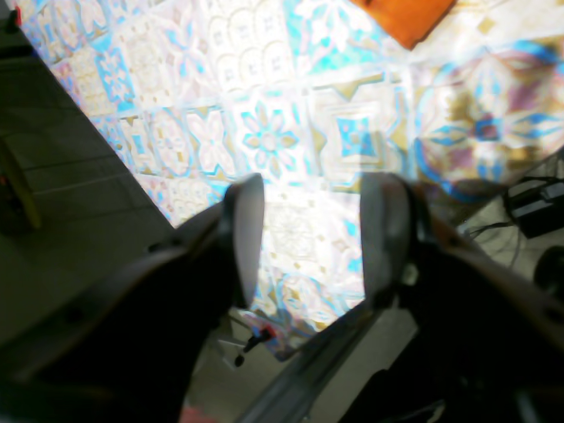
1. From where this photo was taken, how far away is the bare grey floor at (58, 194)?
77.8 inches
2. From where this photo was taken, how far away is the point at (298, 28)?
8.9 inches
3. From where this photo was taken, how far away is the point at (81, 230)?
77.8 inches
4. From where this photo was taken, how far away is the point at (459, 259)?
2.8 inches
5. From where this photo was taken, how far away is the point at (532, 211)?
28.4 inches
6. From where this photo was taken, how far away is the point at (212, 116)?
13.1 inches
